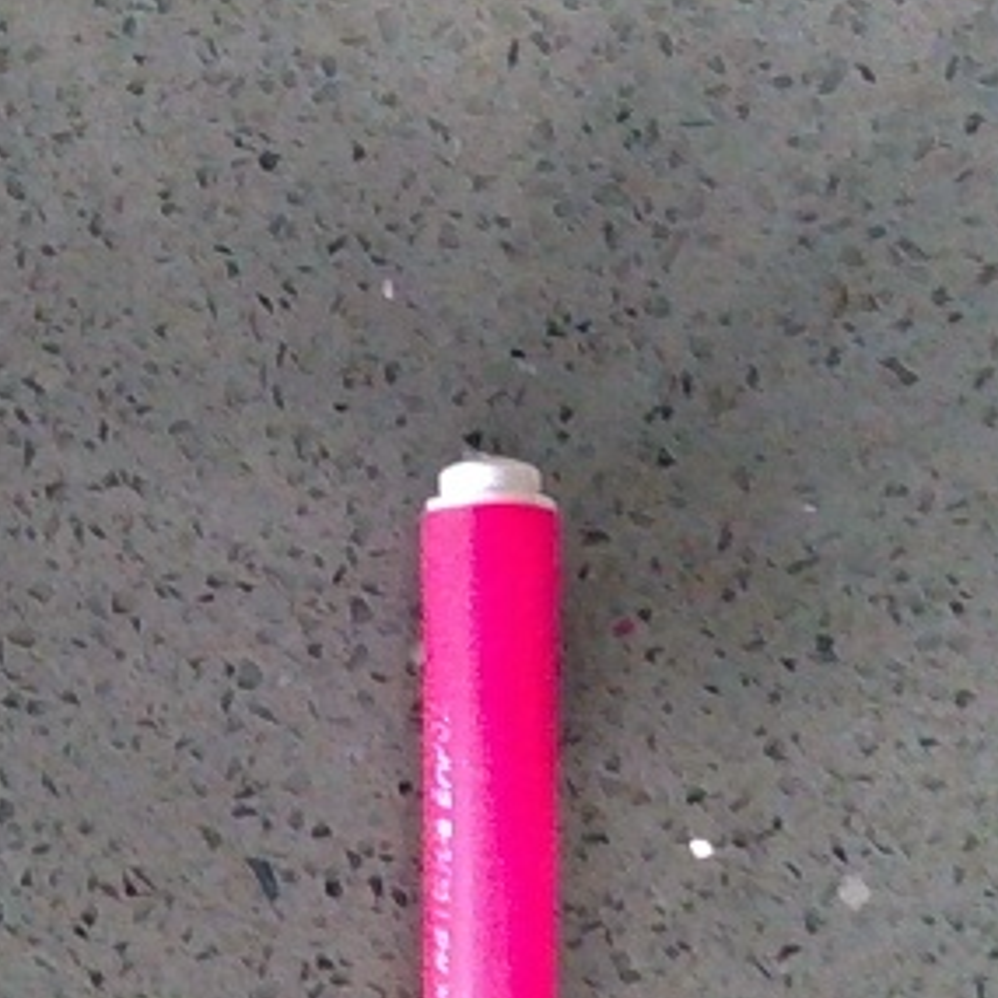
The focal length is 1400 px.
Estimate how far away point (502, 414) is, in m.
0.168
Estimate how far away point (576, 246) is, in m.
0.168
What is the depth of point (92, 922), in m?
0.171
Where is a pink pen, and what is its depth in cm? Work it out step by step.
Location: (491, 527)
Edge pixels: (427, 992), (556, 993)
Size in pixels = sqrt((556 - 427)**2 + (993 - 992)**2) = 129 px
True size ~ 1.5 cm
Distance = focal length * true size / size in pixels = 1400 * 1.5 / 129 = 16.3 cm
